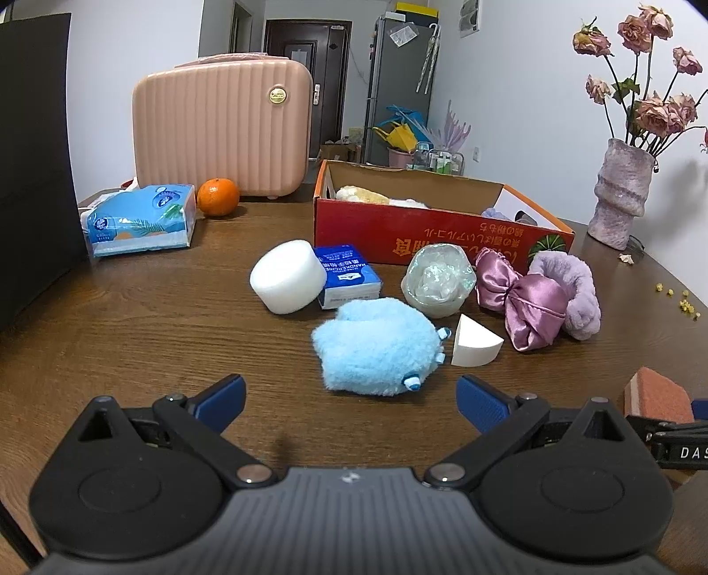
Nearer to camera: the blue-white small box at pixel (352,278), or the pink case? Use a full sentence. The nearer to the camera, of the blue-white small box at pixel (352,278) and the pink case, is the blue-white small box.
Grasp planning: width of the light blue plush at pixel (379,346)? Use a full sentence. The breadth of the light blue plush at pixel (379,346) is about 86 millimetres.
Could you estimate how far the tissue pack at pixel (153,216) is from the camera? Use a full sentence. The estimated depth of the tissue pack at pixel (153,216) from the camera is 327 millimetres.
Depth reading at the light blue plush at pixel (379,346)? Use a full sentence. The distance between the lens and the light blue plush at pixel (379,346) is 202 millimetres.
